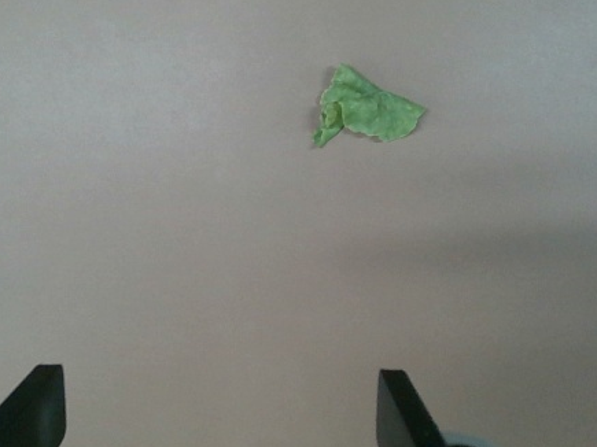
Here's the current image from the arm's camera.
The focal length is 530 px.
Measured from the camera, point (x=360, y=321) is 674 millimetres away.
The estimated depth of point (x=207, y=444) from the camera is 706 millimetres.
Looking through the camera, point (x=571, y=362) is about 683 millimetres away.
